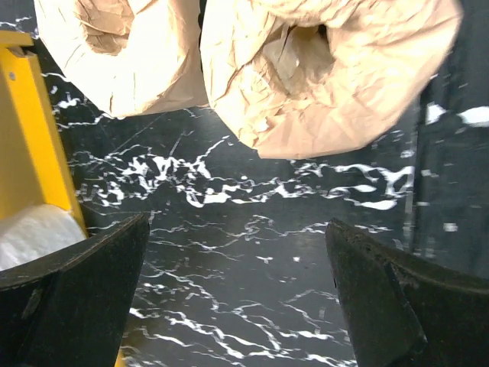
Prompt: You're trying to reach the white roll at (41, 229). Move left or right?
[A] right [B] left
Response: [B] left

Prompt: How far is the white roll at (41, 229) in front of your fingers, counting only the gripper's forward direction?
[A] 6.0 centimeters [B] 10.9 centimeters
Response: [B] 10.9 centimeters

